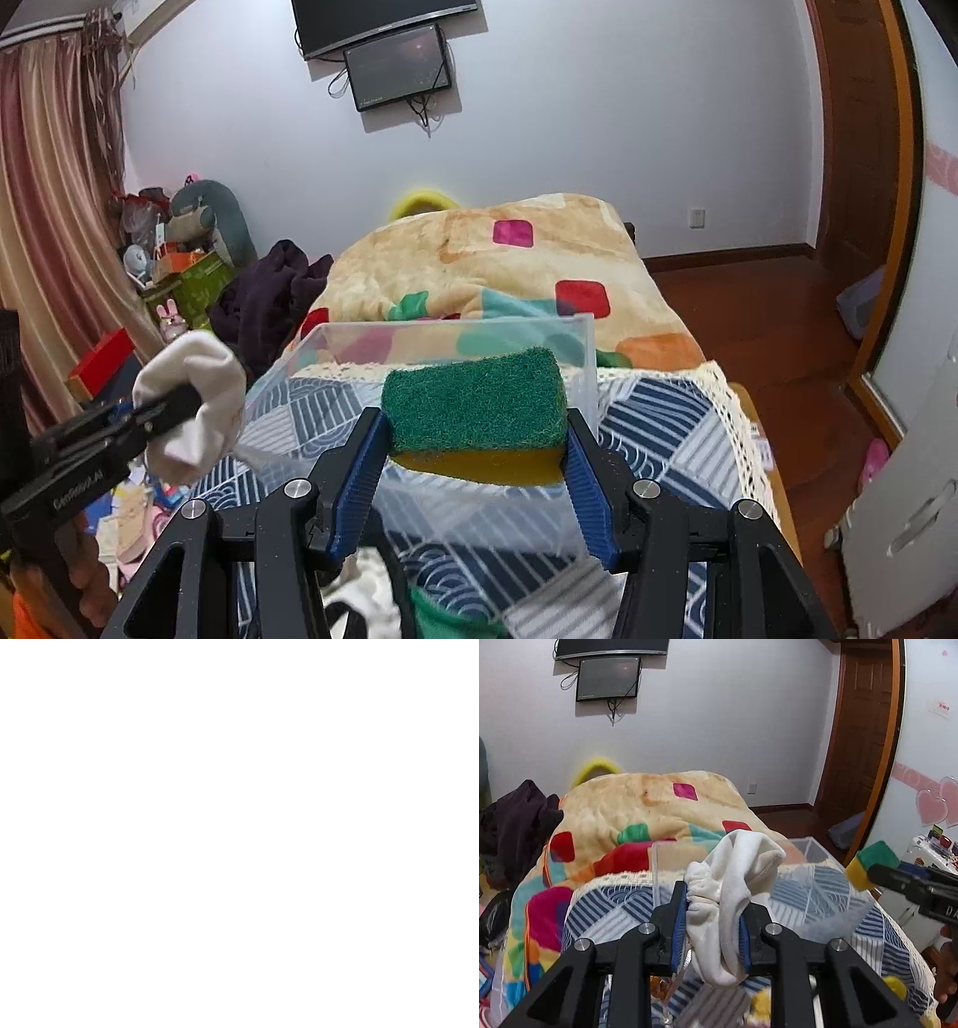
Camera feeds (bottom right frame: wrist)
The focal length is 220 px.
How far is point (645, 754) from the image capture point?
136.1cm

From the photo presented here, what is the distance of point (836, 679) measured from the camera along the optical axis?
1.590m

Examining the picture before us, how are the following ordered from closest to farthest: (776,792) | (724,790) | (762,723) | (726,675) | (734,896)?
(734,896) < (724,790) < (726,675) < (762,723) < (776,792)

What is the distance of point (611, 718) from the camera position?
1125 millimetres

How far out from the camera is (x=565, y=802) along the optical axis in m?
0.604

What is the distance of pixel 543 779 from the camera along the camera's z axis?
3.533 feet

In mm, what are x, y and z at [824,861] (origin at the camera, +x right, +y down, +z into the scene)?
(164, 44, 307)

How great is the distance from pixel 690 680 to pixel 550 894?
4.804ft

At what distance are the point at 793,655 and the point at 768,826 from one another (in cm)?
161.8

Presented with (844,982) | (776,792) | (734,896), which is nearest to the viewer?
(844,982)

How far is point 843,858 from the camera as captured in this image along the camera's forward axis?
1.552 metres

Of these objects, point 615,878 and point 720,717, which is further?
point 720,717

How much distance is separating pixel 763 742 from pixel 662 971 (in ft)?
6.193

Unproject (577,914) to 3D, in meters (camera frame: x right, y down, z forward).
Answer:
(-0.186, 0.108, 0.231)

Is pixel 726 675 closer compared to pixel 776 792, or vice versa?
pixel 726 675

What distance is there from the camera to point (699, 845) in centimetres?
29.2

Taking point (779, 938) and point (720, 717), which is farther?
point (720, 717)

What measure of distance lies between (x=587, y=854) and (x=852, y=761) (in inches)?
85.39

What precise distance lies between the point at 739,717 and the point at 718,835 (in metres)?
1.315

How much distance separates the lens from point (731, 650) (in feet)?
3.852

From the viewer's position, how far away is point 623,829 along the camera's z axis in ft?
1.861

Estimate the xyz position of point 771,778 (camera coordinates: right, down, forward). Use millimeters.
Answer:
(497, -516, 1956)

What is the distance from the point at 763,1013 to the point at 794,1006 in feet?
0.508
